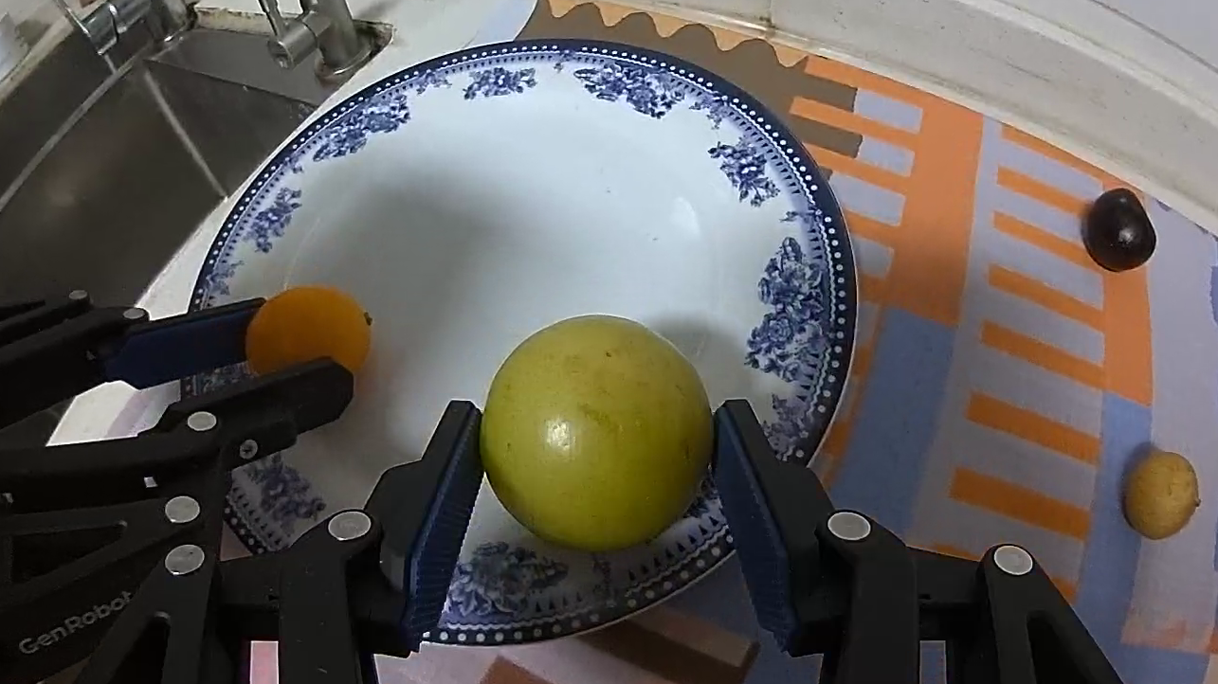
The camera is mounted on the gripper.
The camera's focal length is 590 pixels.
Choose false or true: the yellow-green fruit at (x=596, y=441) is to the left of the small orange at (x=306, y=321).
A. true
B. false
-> B
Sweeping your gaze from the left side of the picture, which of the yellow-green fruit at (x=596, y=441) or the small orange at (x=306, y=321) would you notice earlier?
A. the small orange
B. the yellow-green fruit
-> A
